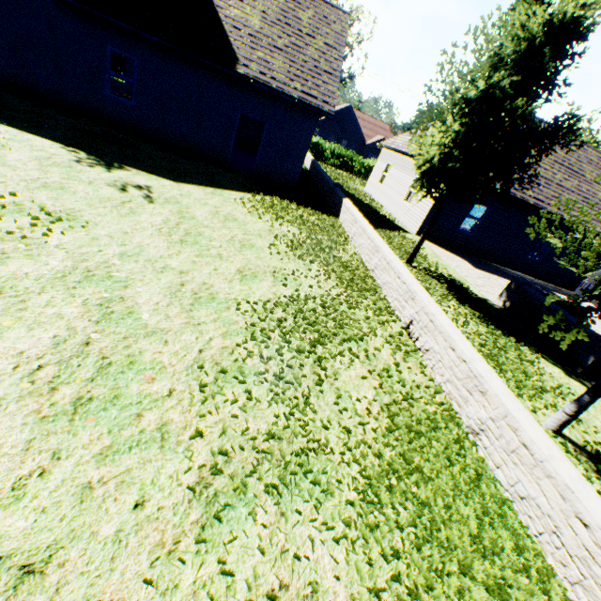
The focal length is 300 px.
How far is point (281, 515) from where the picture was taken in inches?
104

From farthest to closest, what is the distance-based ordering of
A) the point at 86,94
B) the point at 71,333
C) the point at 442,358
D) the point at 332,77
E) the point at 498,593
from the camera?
the point at 332,77
the point at 86,94
the point at 442,358
the point at 71,333
the point at 498,593

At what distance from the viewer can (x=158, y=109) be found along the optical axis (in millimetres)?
12062

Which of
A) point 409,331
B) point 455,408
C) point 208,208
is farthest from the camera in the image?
point 208,208

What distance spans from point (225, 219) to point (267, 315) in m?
4.18

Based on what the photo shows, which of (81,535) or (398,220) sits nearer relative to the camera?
(81,535)

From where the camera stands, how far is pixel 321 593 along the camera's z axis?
229cm

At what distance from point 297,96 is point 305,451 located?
13.3 m

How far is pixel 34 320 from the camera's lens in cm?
336

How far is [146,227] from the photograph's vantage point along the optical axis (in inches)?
240

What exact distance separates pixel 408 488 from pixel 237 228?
660cm

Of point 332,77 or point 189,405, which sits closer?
point 189,405

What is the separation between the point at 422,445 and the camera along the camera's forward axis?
12.5ft

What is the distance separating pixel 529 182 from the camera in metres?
9.15

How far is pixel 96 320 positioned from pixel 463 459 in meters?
4.97

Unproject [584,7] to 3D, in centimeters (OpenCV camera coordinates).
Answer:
(598, -618, 633)

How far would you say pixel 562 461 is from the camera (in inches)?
129

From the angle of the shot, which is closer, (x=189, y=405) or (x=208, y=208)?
(x=189, y=405)

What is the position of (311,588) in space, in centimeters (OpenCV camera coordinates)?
(8, 219, 229)

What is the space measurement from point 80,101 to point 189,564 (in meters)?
15.6

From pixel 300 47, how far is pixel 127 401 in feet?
51.2

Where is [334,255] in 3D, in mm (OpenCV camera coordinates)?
(976, -1270, 8555)

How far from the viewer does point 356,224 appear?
10477mm
